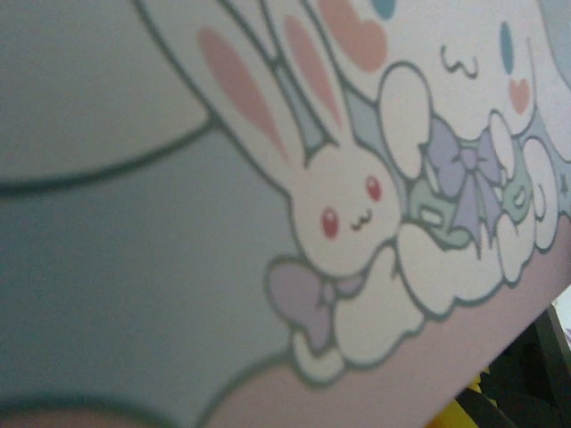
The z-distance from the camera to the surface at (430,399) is 2.3 in.
